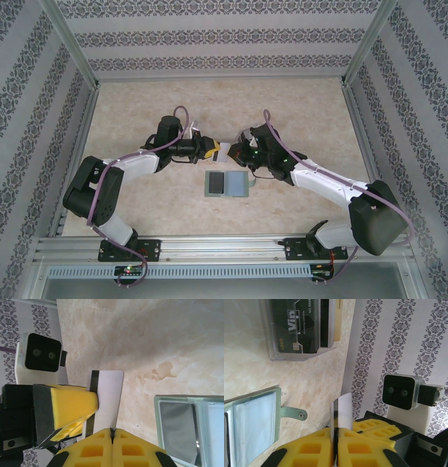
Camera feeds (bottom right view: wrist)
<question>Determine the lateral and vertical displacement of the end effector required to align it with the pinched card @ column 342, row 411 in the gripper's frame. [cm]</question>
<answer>right: 0.5 / up: 1.5</answer>
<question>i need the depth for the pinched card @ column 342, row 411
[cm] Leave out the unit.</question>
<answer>9.2</answer>
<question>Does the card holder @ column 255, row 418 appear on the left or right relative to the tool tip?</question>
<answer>left</answer>
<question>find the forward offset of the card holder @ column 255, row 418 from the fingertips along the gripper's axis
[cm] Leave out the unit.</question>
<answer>8.0</answer>
